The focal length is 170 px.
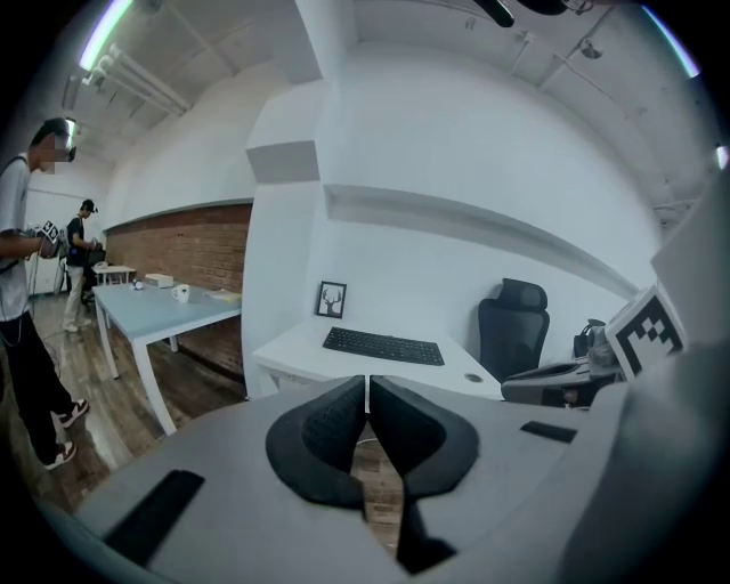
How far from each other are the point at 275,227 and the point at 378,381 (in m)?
0.957

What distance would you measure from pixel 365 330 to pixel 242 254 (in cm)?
100.9

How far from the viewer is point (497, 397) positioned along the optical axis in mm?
391

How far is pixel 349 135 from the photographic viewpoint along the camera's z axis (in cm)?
76.9

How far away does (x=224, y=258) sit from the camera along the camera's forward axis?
3.504 feet

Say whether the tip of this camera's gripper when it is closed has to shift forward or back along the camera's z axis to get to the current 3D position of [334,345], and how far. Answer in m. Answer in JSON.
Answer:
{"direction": "forward", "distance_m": 0.482}

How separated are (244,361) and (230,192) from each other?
3.658ft

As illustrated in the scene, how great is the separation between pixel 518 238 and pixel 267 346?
4.920 feet

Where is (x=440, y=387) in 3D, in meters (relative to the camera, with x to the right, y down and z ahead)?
(0.213, 0.278, 0.436)

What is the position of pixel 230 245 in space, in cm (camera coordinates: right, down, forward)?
(-100.0, -33.2, 105.6)

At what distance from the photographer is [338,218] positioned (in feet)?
3.200

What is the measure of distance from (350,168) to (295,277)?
63.9cm

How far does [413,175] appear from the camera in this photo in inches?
30.38

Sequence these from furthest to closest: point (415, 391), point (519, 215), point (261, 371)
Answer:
point (519, 215), point (261, 371), point (415, 391)

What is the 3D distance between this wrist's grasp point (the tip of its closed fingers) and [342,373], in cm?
39.6

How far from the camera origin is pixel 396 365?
0.535 metres

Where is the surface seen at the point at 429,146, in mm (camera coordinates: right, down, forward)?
(341, -787, 746)

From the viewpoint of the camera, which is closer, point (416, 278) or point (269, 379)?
point (269, 379)

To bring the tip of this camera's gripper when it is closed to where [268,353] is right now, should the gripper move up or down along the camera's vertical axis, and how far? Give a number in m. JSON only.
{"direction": "down", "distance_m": 0.140}

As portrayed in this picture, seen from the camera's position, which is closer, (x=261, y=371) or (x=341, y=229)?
(x=261, y=371)

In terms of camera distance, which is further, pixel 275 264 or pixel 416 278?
pixel 416 278

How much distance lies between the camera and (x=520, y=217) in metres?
0.746

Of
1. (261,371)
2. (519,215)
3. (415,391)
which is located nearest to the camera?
(415,391)

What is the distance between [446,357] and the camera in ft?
2.082

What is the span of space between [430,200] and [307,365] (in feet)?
3.097

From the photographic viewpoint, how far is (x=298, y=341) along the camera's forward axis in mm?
596

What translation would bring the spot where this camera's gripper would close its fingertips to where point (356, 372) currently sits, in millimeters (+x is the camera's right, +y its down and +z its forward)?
(-38, 183, 360)
